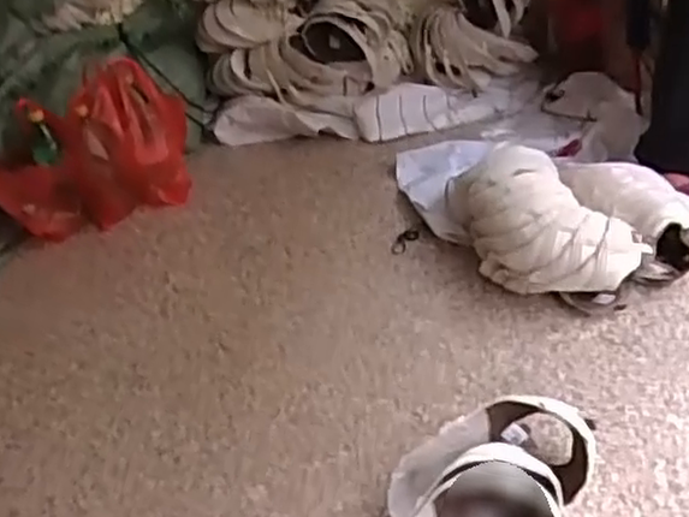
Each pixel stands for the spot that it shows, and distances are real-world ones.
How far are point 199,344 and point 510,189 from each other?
54.1cm

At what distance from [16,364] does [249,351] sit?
37.5cm

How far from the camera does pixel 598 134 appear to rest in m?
1.55

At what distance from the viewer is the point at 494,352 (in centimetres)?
119.7

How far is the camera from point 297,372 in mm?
1228

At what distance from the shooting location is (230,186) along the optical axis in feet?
5.57

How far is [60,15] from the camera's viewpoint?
5.786 ft

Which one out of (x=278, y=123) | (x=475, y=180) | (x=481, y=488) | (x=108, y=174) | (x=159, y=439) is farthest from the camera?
(x=278, y=123)

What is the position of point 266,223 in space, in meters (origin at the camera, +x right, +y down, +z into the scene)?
(-0.149, -0.068, 1.586)

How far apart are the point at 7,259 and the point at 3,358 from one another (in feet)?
1.04

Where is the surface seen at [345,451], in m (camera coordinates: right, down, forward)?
(0.002, 0.252, 1.088)

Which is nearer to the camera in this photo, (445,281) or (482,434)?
(482,434)

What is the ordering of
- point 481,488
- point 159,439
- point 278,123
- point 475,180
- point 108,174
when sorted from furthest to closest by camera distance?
point 278,123 > point 108,174 > point 475,180 > point 159,439 > point 481,488

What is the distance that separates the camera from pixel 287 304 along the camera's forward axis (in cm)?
136.4

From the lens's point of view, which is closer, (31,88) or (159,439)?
(159,439)

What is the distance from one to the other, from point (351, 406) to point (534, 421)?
0.817ft

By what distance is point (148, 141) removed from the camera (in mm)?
1652

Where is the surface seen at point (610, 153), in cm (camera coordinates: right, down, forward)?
(49.0, -19.4, 153.8)

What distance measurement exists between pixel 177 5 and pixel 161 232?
0.56 meters

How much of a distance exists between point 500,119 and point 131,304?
85.8 centimetres

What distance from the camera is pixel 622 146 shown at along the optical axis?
1.53 meters

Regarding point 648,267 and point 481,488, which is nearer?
point 481,488

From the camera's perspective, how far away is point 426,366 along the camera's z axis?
1199 mm
